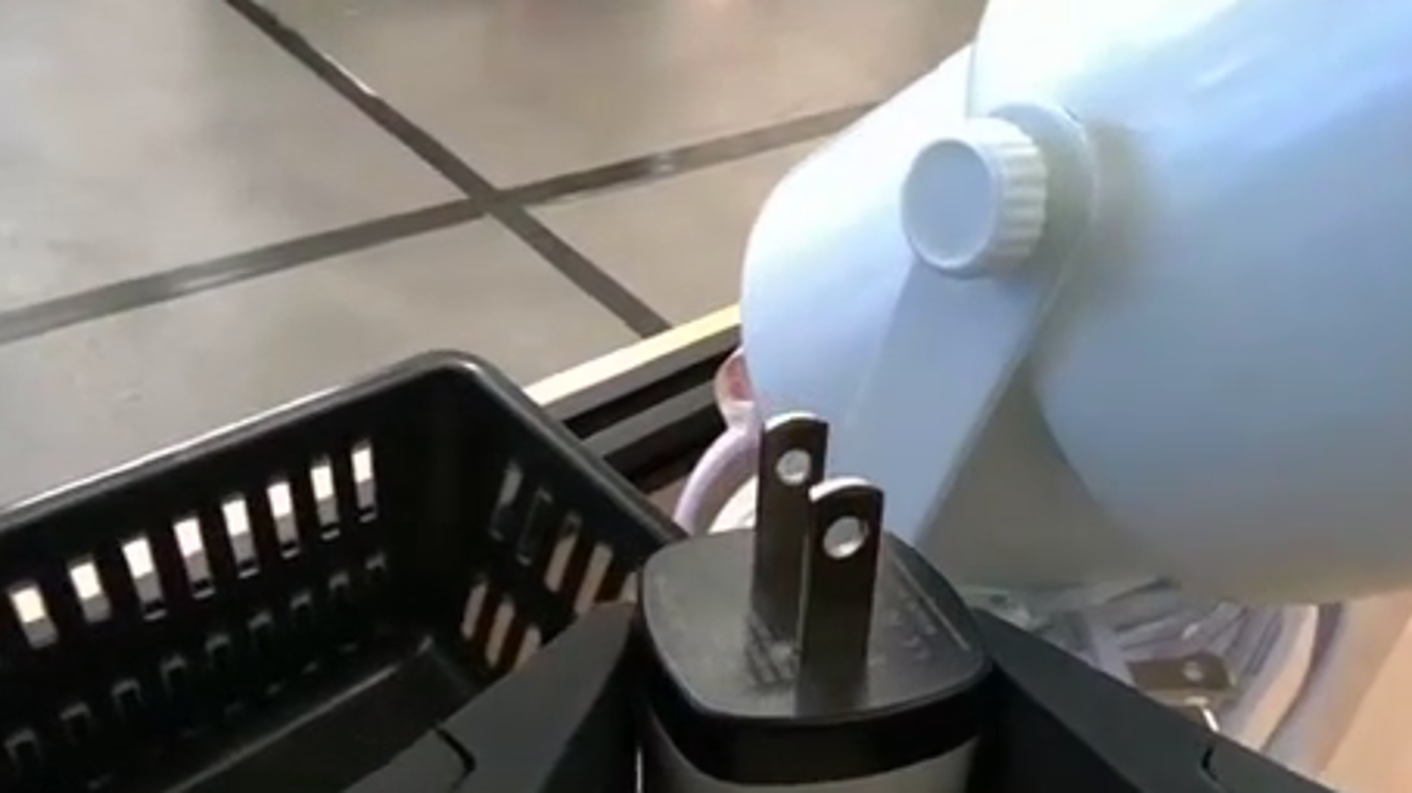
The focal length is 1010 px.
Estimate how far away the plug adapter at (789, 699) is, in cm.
8.8
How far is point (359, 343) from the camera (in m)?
1.61
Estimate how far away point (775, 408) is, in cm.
17.5
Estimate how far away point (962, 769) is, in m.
0.09
